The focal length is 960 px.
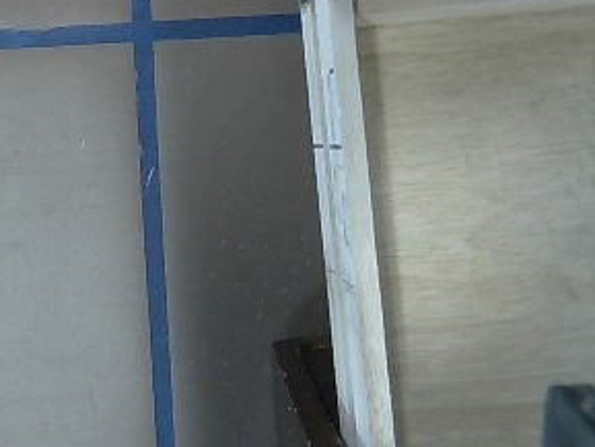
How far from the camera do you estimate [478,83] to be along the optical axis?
1.252ft

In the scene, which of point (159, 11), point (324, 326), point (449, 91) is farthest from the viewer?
point (324, 326)

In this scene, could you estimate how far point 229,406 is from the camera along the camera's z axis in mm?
510

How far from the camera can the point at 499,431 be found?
392 mm

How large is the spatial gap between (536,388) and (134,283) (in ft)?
0.669

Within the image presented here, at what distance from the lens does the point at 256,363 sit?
0.508 metres

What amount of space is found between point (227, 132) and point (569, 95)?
0.170 metres

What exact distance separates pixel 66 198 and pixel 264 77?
11.7 centimetres

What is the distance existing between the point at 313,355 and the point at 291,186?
8.5 centimetres

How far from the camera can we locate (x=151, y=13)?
1.533 ft

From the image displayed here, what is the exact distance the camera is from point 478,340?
388 mm

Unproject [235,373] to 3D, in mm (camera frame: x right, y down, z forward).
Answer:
(-33, 78, 507)

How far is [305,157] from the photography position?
1.614 ft

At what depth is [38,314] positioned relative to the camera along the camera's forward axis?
1.597 ft

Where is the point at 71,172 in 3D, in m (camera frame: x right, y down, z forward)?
(-0.114, -0.026, 0.476)

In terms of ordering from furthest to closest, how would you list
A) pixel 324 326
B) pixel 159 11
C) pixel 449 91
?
1. pixel 324 326
2. pixel 159 11
3. pixel 449 91

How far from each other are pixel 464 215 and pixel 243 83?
148mm

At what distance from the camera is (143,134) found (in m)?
0.478

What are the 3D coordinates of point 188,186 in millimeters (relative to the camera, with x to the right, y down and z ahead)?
(-55, -19, 486)

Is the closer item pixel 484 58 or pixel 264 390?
pixel 484 58

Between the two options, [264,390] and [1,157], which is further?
[264,390]

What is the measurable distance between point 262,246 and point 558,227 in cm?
16.1

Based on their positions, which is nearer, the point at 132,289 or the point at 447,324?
the point at 447,324
